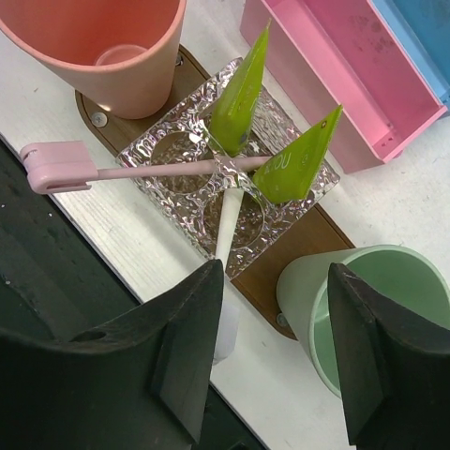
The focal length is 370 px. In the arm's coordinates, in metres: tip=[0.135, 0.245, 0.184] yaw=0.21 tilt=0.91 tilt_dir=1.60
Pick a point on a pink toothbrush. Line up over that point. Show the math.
Pink toothbrush: pixel (59, 166)
Where the gripper would land: (247, 257)
Error right in the image ≈ -0.094 m
Error up in the image ≈ 0.046 m
Image right, in the arm's axes = (cos(yaw), sin(yaw)) = (cos(0.21), sin(0.21)) = (0.978, 0.208)
Image up, in the arm's axes = (-sin(yaw), cos(yaw)) = (-0.208, 0.978)
Move = error right × image right + error up × image up = -0.094 × (0.978, 0.208) + 0.046 × (-0.208, 0.978) = (-0.102, 0.025) m
Goal = tip + move = (0.135, 0.245) + (-0.102, 0.025) = (0.033, 0.270) m
Length of the move = √((-0.102)² + 0.025²) = 0.105 m
Lined up to begin with (within 0.02 m)? 0.105 ≥ 0.02, so no
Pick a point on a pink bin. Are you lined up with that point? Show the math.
Pink bin: pixel (336, 53)
Where the gripper would land: (247, 257)
Error right in the image ≈ 0.097 m
Error up in the image ≈ 0.185 m
Image right, in the arm's axes = (cos(yaw), sin(yaw)) = (cos(0.21), sin(0.21)) = (0.978, 0.208)
Image up, in the arm's axes = (-sin(yaw), cos(yaw)) = (-0.208, 0.978)
Move = error right × image right + error up × image up = 0.097 × (0.978, 0.208) + 0.185 × (-0.208, 0.978) = (0.056, 0.201) m
Goal = tip + move = (0.135, 0.245) + (0.056, 0.201) = (0.191, 0.446) m
Length of the move = √(0.056² + 0.201²) = 0.209 m
Lined up (within 0.02 m)? 0.209 ≥ 0.02, so no
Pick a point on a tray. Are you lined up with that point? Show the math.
Tray: pixel (315, 233)
Where the gripper would land: (247, 257)
Error right in the image ≈ 0.070 m
Error up in the image ≈ 0.014 m
Image right, in the arm's axes = (cos(yaw), sin(yaw)) = (cos(0.21), sin(0.21)) = (0.978, 0.208)
Image up, in the arm's axes = (-sin(yaw), cos(yaw)) = (-0.208, 0.978)
Move = error right × image right + error up × image up = 0.070 × (0.978, 0.208) + 0.014 × (-0.208, 0.978) = (0.066, 0.028) m
Goal = tip + move = (0.135, 0.245) + (0.066, 0.028) = (0.201, 0.273) m
Length of the move = √(0.066² + 0.028²) = 0.072 m
Lined up (within 0.02 m)? 0.072 ≥ 0.02, so no
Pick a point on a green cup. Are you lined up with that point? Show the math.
Green cup: pixel (394, 269)
Where the gripper would land: (247, 257)
Error right in the image ≈ 0.090 m
Error up in the image ≈ -0.008 m
Image right, in the arm's axes = (cos(yaw), sin(yaw)) = (cos(0.21), sin(0.21)) = (0.978, 0.208)
Image up, in the arm's axes = (-sin(yaw), cos(yaw)) = (-0.208, 0.978)
Move = error right × image right + error up × image up = 0.090 × (0.978, 0.208) + (-0.008) × (-0.208, 0.978) = (0.090, 0.011) m
Goal = tip + move = (0.135, 0.245) + (0.090, 0.011) = (0.225, 0.256) m
Length of the move = √(0.090² + 0.011²) = 0.091 m
Lined up (within 0.02 m)? 0.091 ≥ 0.02, so no
